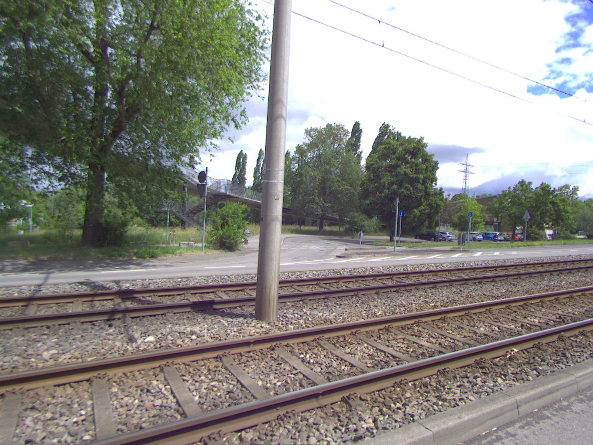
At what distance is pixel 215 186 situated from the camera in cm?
3030

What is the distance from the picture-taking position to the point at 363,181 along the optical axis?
4145 centimetres

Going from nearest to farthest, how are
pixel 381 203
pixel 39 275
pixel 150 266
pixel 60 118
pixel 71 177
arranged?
pixel 39 275 < pixel 150 266 < pixel 60 118 < pixel 71 177 < pixel 381 203

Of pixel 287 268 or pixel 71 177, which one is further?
pixel 71 177

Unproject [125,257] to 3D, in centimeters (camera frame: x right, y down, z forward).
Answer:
(-658, 129, 1418)

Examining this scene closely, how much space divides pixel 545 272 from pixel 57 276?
14.2m

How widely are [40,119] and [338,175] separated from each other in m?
36.2

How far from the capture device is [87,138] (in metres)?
15.3

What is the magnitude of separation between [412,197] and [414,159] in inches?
165

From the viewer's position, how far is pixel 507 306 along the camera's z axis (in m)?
6.97

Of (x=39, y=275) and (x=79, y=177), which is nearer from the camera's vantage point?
(x=39, y=275)

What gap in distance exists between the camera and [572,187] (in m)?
78.7

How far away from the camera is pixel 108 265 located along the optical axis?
39.4 feet

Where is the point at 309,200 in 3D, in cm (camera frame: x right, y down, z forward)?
(171, -267, 4593)

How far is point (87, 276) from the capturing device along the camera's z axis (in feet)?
29.3

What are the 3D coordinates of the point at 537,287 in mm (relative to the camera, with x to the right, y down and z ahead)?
(5931, 1537, 8871)

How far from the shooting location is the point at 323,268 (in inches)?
408

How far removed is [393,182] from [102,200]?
26887 millimetres

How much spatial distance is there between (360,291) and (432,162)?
33.9 metres

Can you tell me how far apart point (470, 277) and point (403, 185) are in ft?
86.3

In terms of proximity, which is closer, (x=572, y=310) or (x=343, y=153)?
(x=572, y=310)

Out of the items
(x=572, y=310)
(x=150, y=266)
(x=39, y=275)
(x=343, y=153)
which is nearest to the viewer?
(x=572, y=310)

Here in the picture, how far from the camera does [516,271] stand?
1124cm
